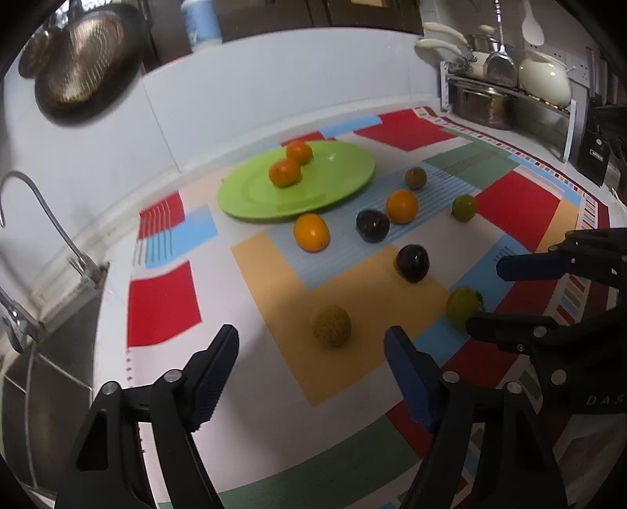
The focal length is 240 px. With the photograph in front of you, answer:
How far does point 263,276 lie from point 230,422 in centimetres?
12.5

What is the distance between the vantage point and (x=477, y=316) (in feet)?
0.34

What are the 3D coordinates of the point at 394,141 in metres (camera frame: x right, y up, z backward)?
(0.152, 0.228, -0.379)

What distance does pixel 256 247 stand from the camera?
0.785 feet

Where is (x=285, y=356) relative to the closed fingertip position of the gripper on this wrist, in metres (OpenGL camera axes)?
(-0.017, -0.027, -0.024)

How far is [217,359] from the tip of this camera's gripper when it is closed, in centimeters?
5.9

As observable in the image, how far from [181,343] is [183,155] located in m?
0.34

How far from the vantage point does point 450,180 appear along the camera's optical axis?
26.5cm

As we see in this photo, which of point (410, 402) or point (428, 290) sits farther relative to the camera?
point (428, 290)

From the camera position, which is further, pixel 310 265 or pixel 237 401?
pixel 310 265

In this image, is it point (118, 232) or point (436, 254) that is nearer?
point (436, 254)

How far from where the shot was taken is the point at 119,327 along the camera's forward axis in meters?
0.20

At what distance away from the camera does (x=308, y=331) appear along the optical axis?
16.5 centimetres

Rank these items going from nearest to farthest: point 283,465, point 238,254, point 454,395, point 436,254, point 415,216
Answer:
point 454,395 → point 283,465 → point 436,254 → point 415,216 → point 238,254

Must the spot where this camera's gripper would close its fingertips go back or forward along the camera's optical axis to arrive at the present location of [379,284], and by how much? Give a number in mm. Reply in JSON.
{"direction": "forward", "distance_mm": 50}

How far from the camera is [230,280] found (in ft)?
0.70

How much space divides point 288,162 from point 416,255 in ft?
0.67

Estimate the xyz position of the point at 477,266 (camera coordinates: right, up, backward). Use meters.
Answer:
(0.142, 0.000, -0.170)

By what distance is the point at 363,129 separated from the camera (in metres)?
0.44

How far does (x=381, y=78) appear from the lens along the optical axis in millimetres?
422

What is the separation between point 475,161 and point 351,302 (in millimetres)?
327

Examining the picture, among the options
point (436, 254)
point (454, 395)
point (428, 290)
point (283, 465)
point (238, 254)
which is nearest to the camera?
point (454, 395)

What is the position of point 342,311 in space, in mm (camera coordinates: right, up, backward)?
(20, -29, -150)

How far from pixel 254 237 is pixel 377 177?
0.576 feet

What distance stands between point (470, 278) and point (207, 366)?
18.9cm

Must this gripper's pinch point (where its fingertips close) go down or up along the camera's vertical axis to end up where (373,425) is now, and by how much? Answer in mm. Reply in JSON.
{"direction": "down", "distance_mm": 57}

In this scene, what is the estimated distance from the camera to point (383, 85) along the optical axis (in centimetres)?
43.7
